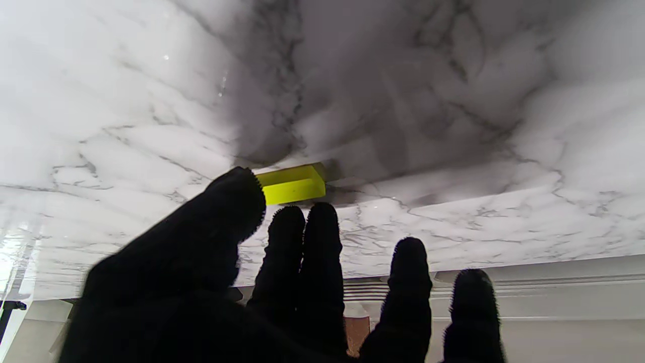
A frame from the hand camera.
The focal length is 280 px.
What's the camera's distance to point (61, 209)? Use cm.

15.2

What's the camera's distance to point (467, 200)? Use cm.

15.7

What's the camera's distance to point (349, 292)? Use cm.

51.1

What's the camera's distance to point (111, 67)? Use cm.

6.6

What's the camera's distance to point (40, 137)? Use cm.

9.1

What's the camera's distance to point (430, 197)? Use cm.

15.2

